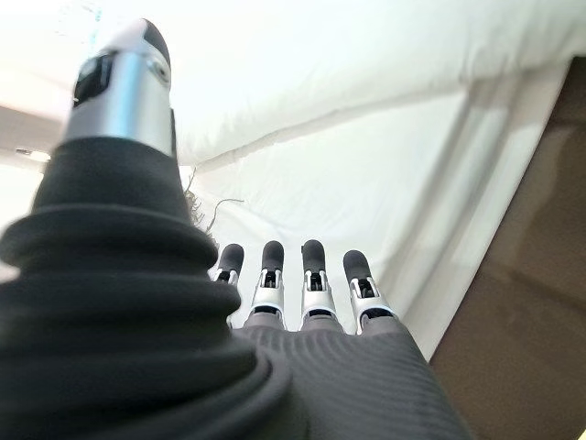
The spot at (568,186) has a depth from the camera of 0.365 metres.
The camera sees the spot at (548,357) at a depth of 0.344 metres.
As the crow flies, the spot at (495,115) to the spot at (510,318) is 0.259 metres.
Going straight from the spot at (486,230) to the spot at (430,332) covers 0.163 metres.
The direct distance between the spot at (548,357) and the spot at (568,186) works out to 0.207 metres.
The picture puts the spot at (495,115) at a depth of 0.371 metres.
